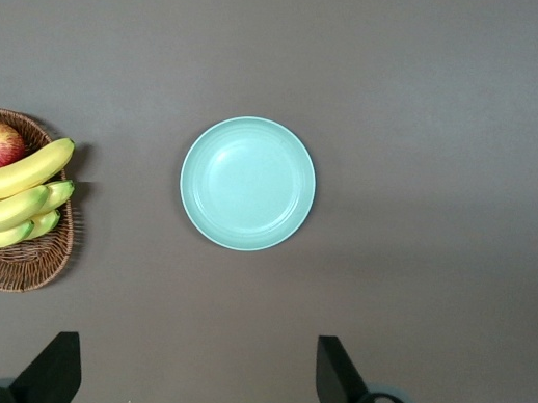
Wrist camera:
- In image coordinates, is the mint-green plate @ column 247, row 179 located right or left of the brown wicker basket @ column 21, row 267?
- right
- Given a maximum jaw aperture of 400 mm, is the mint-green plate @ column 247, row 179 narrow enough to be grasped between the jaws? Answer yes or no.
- yes
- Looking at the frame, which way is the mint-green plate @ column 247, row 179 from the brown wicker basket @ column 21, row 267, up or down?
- up
